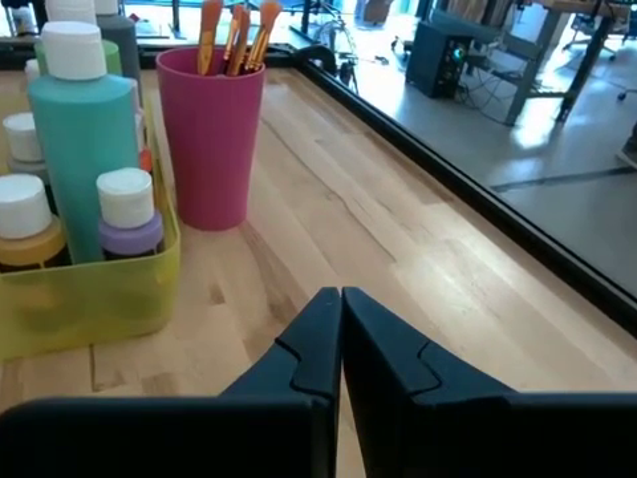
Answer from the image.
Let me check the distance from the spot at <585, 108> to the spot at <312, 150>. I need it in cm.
410.3 cm.

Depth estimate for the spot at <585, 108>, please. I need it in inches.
147.1 in.

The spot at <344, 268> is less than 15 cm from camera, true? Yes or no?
No.

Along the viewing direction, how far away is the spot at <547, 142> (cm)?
301.3 cm.

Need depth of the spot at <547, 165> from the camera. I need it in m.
2.702 m.

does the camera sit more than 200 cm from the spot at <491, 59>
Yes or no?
Yes.

